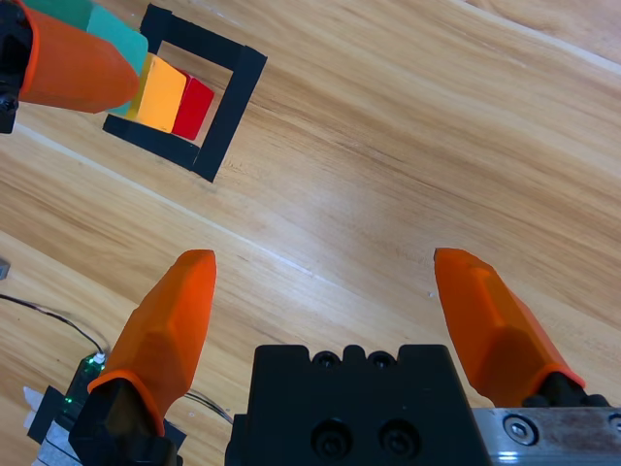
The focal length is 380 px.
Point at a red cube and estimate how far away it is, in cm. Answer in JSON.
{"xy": [196, 108], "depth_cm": 27.4}
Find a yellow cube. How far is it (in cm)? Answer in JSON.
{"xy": [163, 92], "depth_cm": 22.9}
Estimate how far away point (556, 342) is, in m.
0.27
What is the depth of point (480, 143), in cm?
26.6
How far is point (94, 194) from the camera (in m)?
0.31
